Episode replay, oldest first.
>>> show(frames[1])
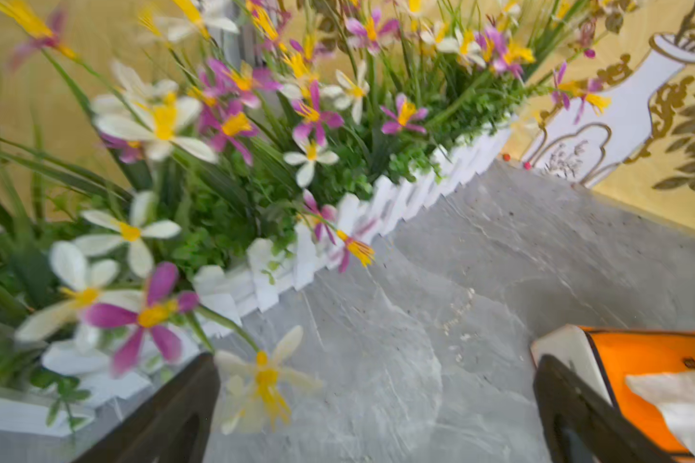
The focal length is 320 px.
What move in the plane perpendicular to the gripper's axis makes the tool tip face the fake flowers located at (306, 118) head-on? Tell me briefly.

Just 3.9 cm left and 3.5 cm up.

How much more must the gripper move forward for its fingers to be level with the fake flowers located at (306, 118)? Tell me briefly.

It's 13.3 cm.

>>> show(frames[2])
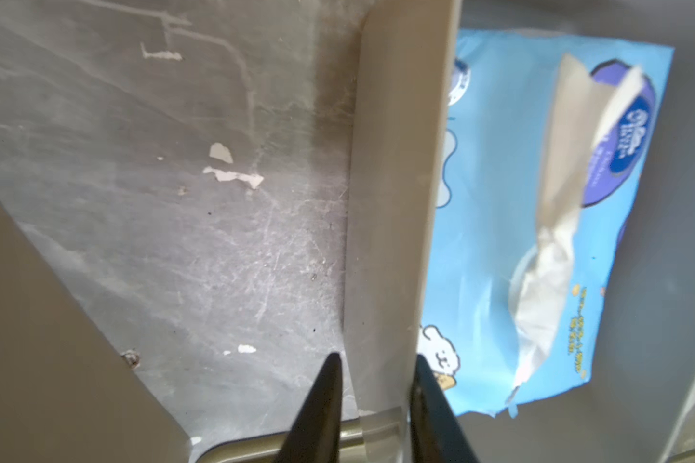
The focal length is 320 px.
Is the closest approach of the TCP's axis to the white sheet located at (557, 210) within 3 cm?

No

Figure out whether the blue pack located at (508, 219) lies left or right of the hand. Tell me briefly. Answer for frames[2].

Right for the blue pack located at (508, 219).

